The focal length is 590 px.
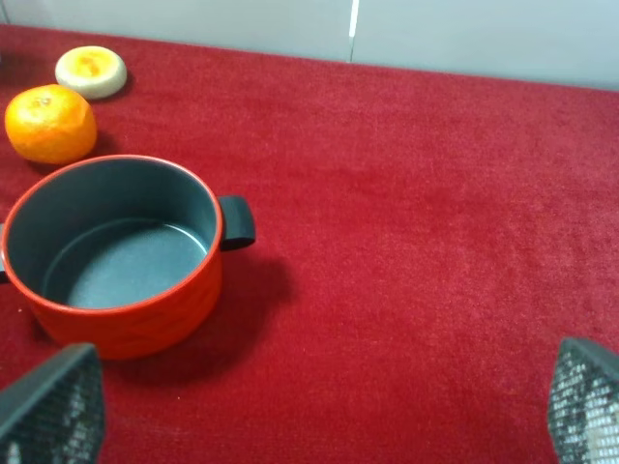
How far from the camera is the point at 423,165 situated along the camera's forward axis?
57.3 cm

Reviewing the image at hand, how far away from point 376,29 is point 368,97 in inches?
3.49

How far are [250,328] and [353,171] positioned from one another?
0.644ft

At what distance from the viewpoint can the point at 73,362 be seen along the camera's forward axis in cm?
10.0

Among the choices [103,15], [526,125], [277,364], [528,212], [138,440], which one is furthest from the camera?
[103,15]

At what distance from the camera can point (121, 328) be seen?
380 mm

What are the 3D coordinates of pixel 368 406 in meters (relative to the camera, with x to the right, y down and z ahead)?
(0.040, 0.120, 0.408)

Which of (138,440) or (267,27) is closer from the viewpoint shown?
(138,440)

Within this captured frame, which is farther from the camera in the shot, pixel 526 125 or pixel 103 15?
pixel 103 15

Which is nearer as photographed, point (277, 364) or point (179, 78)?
point (277, 364)

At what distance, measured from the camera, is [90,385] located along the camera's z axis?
10.5cm

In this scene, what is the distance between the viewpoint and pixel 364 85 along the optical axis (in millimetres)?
653

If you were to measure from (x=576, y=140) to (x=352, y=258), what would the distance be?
0.294 m

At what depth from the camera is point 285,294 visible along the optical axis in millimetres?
464

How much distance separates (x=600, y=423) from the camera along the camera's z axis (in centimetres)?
9.6

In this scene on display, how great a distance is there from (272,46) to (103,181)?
12.42 inches

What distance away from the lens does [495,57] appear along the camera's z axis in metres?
0.684

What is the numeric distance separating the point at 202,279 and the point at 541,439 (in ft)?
0.829

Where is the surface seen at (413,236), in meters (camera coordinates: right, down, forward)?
(0.089, 0.003, 0.513)

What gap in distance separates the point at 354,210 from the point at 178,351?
19.9 centimetres

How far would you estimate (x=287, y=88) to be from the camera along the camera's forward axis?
639mm

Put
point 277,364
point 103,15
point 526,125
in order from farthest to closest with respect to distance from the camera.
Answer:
point 103,15 → point 526,125 → point 277,364

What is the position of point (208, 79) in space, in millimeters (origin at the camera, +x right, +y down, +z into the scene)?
(-111, -166, 640)
